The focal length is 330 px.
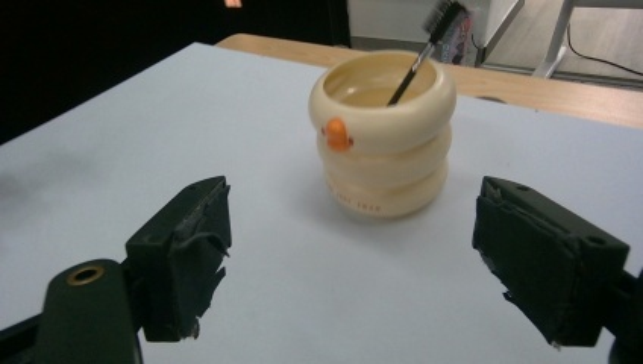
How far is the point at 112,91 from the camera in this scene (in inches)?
21.23

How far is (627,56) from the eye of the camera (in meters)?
1.362

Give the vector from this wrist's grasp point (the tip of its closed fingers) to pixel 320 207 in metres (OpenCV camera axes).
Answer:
(-0.009, 0.015, 0.173)

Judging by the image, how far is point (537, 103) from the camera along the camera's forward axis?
14.12 inches

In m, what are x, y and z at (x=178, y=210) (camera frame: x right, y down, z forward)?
(-0.034, 0.007, 0.078)

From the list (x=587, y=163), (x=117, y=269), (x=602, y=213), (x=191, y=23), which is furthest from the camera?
(x=191, y=23)

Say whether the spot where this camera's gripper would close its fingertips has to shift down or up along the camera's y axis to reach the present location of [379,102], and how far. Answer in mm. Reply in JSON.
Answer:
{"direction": "up", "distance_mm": 74}

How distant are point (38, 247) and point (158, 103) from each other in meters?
0.248

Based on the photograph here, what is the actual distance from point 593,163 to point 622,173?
1.9 cm

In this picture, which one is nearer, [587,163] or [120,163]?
[587,163]

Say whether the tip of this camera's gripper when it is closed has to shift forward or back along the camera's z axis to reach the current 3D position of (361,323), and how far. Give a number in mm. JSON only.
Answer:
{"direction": "forward", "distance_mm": 96}

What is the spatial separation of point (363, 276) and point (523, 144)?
193mm

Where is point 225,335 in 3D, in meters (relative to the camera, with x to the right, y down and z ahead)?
(-0.064, 0.103, 0.219)

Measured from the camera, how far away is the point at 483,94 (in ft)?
1.276

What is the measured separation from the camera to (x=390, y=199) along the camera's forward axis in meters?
0.243

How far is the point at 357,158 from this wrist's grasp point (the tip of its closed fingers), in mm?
115

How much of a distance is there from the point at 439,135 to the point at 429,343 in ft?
0.424

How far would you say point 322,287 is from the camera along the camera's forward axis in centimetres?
23.1

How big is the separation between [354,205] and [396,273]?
5.9 centimetres

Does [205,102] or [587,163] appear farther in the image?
[205,102]

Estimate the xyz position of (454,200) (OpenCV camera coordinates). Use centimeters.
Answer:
(10.7, 1.6, 26.4)

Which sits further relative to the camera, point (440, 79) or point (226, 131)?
point (226, 131)

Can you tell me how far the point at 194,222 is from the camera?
0.249ft

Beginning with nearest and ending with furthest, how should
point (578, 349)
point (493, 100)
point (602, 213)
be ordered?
point (578, 349), point (602, 213), point (493, 100)

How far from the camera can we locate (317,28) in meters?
1.342

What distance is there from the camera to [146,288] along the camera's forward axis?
0.066 m

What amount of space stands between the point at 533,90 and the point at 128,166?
47.8 centimetres
